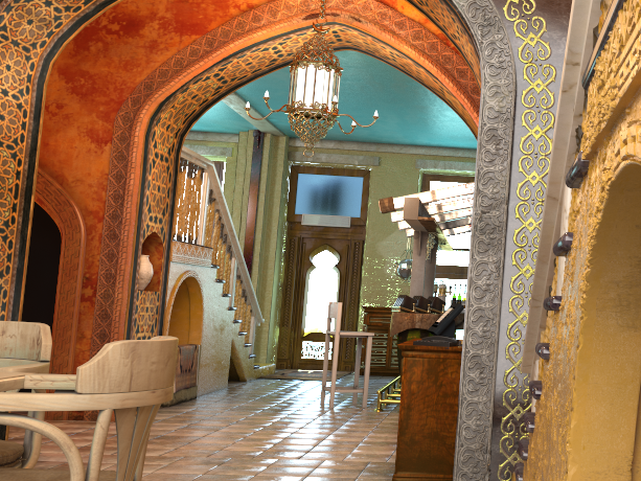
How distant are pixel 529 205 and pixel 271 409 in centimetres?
585

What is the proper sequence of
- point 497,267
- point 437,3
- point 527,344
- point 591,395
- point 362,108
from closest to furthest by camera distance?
1. point 591,395
2. point 527,344
3. point 497,267
4. point 437,3
5. point 362,108

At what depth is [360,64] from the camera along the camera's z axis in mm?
12053

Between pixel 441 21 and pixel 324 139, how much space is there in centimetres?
1052

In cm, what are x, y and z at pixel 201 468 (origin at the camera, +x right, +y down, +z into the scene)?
(-84, 176, 740)

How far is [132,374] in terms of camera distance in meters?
3.15

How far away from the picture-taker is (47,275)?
11.3 meters

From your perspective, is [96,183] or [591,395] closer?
[591,395]

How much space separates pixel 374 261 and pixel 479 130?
37.0 feet

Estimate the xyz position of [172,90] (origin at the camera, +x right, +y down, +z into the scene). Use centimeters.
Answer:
(-151, -158, 1031)

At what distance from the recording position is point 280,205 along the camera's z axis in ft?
58.3

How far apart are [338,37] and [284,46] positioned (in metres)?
0.60

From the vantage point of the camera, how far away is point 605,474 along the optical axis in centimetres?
207

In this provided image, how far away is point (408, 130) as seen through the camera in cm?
1616

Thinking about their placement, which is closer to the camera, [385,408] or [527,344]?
[527,344]

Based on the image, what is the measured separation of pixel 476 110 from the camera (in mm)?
9654

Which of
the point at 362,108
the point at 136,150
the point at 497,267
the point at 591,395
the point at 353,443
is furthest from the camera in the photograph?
the point at 362,108

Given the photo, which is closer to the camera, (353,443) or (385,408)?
(353,443)

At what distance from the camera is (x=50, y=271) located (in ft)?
37.0

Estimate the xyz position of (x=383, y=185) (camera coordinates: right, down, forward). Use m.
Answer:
(1.18, -1.07, 17.73)

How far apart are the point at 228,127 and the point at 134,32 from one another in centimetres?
716

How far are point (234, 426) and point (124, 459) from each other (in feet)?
22.1

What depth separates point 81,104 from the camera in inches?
413
